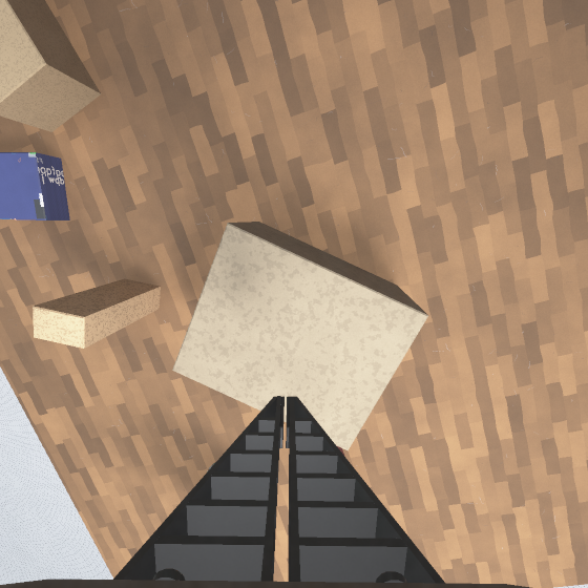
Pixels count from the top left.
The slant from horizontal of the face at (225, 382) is 0°.
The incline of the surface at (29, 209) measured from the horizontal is 0°.
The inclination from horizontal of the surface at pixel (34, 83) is 90°.
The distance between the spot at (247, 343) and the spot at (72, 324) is 10.6 centimeters.
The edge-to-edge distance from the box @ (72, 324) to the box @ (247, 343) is 5.4 centimeters.
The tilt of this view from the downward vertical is 15°.
